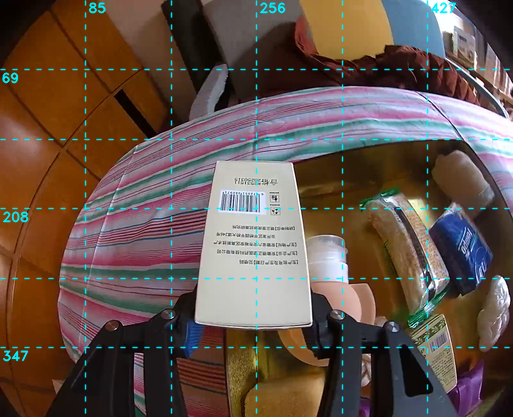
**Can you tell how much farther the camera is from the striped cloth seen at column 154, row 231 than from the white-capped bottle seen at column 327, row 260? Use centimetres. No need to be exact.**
Approximately 13 centimetres

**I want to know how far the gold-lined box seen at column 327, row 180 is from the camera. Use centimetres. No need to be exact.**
Approximately 17 centimetres

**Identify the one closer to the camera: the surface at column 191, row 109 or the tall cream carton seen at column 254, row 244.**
The tall cream carton seen at column 254, row 244

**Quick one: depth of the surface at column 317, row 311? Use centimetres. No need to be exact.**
Approximately 8 centimetres

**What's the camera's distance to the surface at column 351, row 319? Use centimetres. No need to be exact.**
Approximately 7 centimetres

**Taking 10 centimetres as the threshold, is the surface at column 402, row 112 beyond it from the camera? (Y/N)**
Y

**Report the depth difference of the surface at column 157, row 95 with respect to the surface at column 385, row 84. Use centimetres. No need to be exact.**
Approximately 50 centimetres

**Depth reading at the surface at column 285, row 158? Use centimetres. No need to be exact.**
Approximately 23 centimetres

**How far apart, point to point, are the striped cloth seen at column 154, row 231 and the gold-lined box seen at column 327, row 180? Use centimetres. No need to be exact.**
Approximately 23 centimetres

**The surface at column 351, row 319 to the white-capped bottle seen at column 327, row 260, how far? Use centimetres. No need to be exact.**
Approximately 6 centimetres

